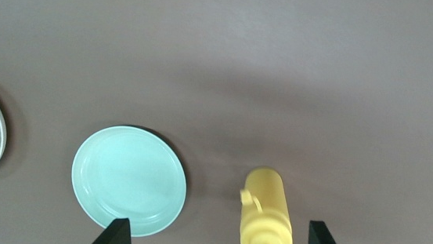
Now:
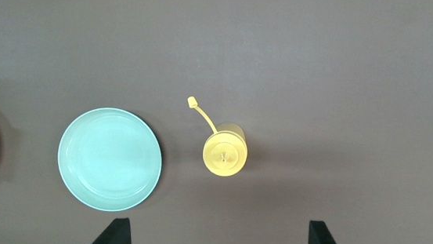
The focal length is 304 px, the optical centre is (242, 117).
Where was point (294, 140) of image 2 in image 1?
[336, 201]
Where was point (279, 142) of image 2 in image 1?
[318, 200]
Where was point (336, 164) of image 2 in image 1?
[375, 236]
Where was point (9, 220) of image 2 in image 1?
[15, 214]
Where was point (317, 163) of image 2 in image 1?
[354, 230]
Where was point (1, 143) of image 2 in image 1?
[13, 133]
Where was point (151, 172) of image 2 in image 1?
[172, 202]
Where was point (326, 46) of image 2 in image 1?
[402, 107]
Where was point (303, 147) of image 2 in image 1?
[343, 211]
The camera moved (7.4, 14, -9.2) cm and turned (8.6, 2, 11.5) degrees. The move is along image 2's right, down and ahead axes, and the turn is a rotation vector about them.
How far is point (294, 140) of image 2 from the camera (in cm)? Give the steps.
In image 1: (336, 201)
Lens distortion: small
With the camera's turn undone = (336, 201) rotated by (-8.6, -2, -11.5) degrees = (349, 230)
Parallax in y = 230 - 140 = 90 px
Pixels from centre = 230 - 117 = 113 px
Depth = (focal length × move down - pixels from centre × move ahead) / parallax = (304 × 14 - 113 × (-9.2)) / 90 = (4256 - (-1039.6)) / 90 = 5295.6 / 90 = 58.8 cm
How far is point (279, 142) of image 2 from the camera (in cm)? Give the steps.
In image 1: (318, 200)
Lens distortion: small
With the camera's turn undone = (318, 200) rotated by (-8.6, -2, -11.5) degrees = (331, 233)
Parallax in y = 233 - 142 = 91 px
Pixels from centre = 233 - 117 = 116 px
Depth = (focal length × move down - pixels from centre × move ahead) / parallax = (304 × 14 - 116 × (-9.2)) / 91 = (4256 - (-1067.2)) / 91 = 5323.2 / 91 = 58.5 cm
